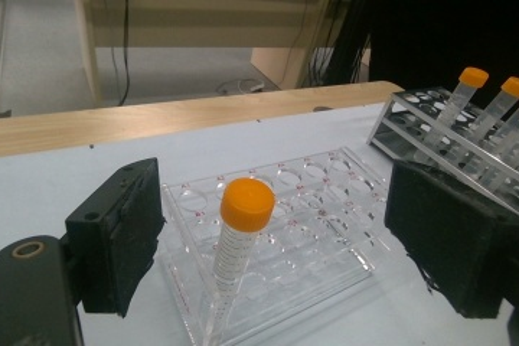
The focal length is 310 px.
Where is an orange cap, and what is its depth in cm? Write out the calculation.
Location: (247, 203)
Edge pixels: (238, 230), (255, 181)
Size in the image = √((255 - 238)² + (230 - 181)²) = 52 px
Real size ≈ 2.1 cm
Depth = focal length · real size / size in the image = 310 · 2.1 / 52 = 12.5 cm
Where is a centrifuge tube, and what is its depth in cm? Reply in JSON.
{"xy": [472, 78], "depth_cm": 29.2}
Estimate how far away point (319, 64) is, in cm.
186.2
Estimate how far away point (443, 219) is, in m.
0.078
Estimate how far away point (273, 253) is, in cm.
16.8
